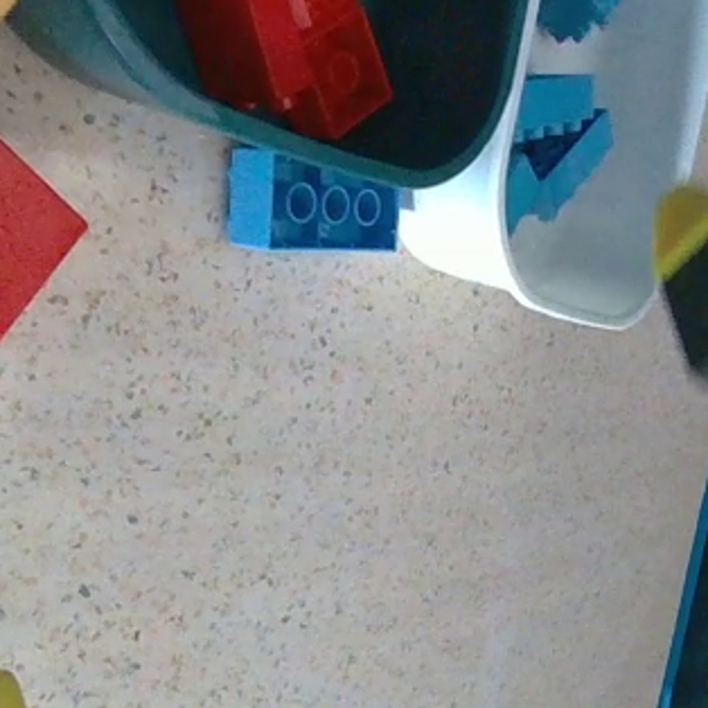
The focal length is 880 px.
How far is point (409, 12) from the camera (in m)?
0.304
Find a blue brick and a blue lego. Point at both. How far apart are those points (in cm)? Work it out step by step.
Blue brick: at (560, 102), depth ≈ 37.7 cm
Blue lego: at (289, 204), depth ≈ 28.1 cm
Offset in the image plane ≈ 11.8 cm
Depth offset = 37.7 − 28.1 = 9.6 cm
Total distance = √(offset in the image plane² + depth offset²) = √(11.8² + 9.6²) = 15.2 cm
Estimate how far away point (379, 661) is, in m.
0.414
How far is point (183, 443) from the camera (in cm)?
29.6
